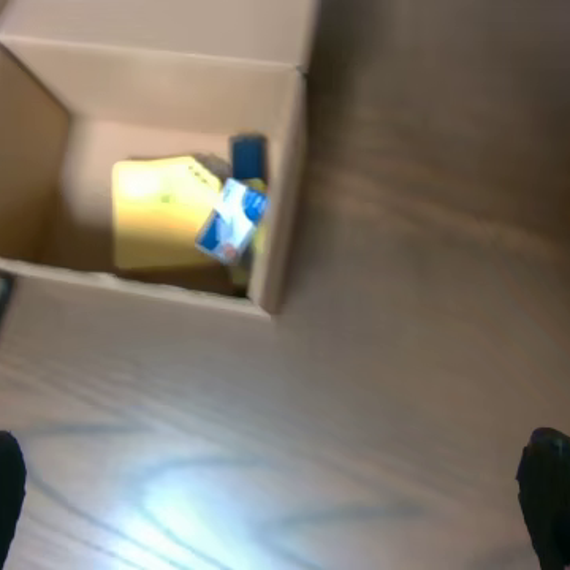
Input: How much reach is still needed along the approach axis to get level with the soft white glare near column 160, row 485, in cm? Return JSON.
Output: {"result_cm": 19.3}
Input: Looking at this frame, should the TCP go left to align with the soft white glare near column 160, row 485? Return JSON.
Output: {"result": true}
